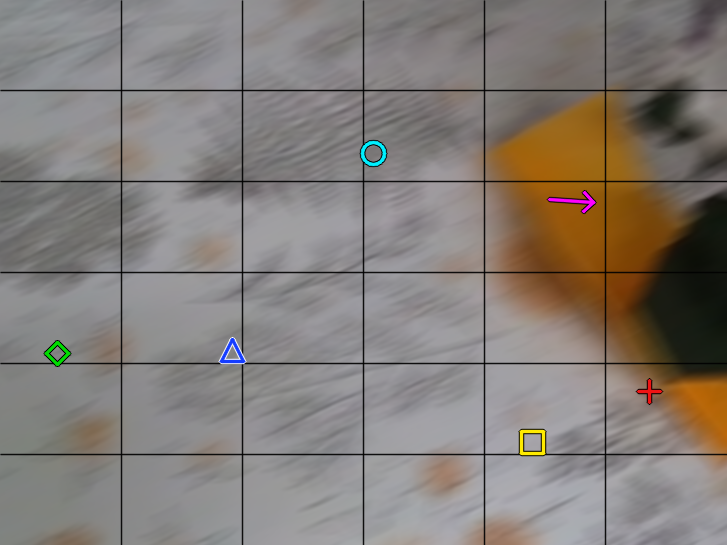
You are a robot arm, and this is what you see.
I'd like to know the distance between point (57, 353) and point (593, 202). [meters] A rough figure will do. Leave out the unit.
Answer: 0.26
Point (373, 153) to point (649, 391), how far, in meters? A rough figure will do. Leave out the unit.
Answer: 0.18
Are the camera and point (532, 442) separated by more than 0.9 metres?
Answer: No.
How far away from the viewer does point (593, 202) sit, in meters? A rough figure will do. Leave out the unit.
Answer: 0.44
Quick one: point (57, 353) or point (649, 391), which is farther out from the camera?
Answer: point (649, 391)
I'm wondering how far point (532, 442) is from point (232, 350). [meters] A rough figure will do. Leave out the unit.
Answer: 0.13
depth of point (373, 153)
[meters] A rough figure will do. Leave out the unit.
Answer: 0.44
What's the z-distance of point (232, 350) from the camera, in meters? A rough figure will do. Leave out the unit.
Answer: 0.35
